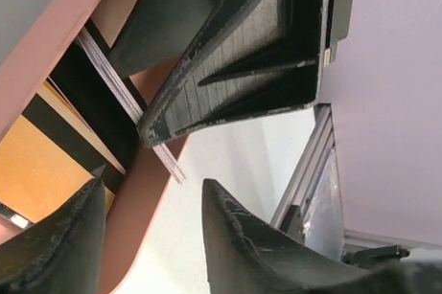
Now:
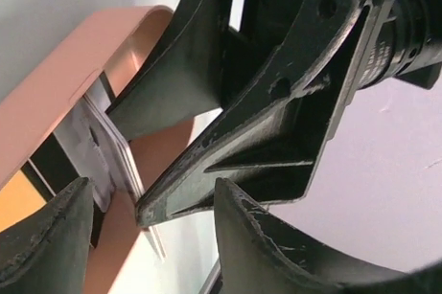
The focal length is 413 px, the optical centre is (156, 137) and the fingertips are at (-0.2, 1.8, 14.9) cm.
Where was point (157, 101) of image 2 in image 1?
[161, 27]
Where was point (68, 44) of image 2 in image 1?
out of view
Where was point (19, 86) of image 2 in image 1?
[18, 43]
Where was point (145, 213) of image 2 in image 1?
[146, 132]
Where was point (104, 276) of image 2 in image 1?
[138, 222]
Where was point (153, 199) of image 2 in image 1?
[151, 118]
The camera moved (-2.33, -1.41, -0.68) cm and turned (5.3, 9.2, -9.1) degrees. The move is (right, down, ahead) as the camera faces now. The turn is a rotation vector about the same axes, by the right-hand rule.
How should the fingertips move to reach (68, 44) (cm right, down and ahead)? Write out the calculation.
Match in image 1: out of view, so can't triangulate
Estimated depth ~ 20.1 cm
Right of the camera = (x - centre x) * depth / focal length = (68 - 156) * 20.1 / 413 = -4.3 cm
Down from the camera = (y - centre y) * depth / focal length = (44 - 137) * 20.1 / 413 = -4.5 cm
Offset = (right, down, depth) - fingertips = (-4.3, -4.5, 20.1) - (-0.2, 1.8, 14.9) = (-4.1, -6.3, 5.2) cm
Between the fingers? no
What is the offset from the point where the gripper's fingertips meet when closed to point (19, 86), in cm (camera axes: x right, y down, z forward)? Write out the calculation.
Match in image 1: (18, 43)
Lens distortion: small
Corrected for the turn = (18, 43) rotated by (-5.3, -9.2, 9.1) degrees = (-42, 51)
Disparity in x = -42 - 19 = -61 px
Pixels from centre = -42 - 156 = -198 px
Depth = (focal length * move right - pixels from centre * move ahead) / disparity = (413 * (-2.33) - (-198) * (-0.68)) / (-61) = (-962.29 - 134.64) / (-61) = -1096.93 / (-61) = 18.0 cm
Right of the camera = (x - centre x) * depth / focal length = (19 - 156) * 18.0 / 413 = -6.0 cm
Down from the camera = (y - centre y) * depth / focal length = (86 - 137) * 18.0 / 413 = -2.2 cm
Offset = (right, down, depth) - fingertips = (-6.0, -2.2, 18.0) - (-0.2, 1.8, 14.9) = (-5.8, -4.0, 3.1) cm
Between the fingers? no
